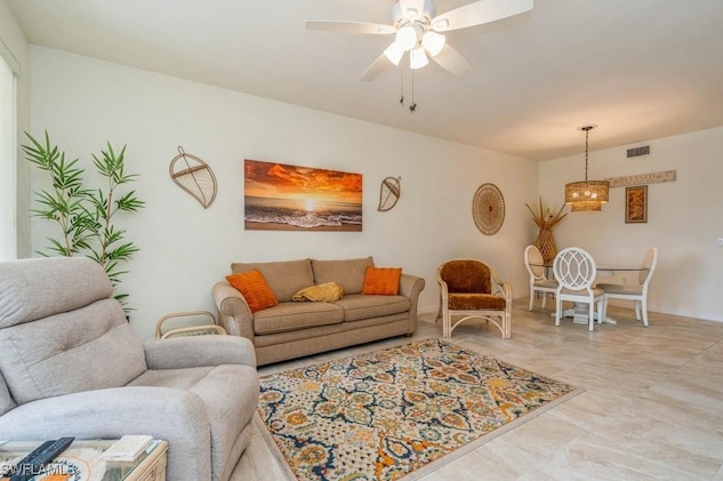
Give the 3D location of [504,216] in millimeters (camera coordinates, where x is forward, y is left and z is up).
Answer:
(5817, -2676, 450)

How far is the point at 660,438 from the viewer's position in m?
1.79

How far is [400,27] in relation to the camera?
1.89 meters

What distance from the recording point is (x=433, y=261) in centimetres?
493

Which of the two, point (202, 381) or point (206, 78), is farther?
point (206, 78)

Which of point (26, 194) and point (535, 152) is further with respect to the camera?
point (535, 152)

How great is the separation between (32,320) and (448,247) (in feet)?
15.5

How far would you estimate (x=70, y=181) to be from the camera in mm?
2444

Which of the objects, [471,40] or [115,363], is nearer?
[115,363]

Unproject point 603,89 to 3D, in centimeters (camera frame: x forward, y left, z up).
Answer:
(320, -250, 156)

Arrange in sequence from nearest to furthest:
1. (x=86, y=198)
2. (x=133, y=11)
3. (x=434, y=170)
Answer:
(x=133, y=11)
(x=86, y=198)
(x=434, y=170)

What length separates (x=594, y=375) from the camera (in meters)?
2.62

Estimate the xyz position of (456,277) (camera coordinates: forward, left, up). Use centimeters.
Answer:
(411, -126, -48)

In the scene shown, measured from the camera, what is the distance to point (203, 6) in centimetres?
206

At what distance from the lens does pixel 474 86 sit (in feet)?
10.3

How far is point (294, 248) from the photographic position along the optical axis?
3.74 m

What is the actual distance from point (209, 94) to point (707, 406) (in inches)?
192

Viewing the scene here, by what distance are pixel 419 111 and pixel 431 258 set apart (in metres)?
2.19

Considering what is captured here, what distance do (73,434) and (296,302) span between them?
2.19 m

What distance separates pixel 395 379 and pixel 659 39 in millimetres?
3336

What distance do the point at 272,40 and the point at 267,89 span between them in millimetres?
916

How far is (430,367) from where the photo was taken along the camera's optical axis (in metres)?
2.78

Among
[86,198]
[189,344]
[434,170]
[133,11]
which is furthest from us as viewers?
[434,170]
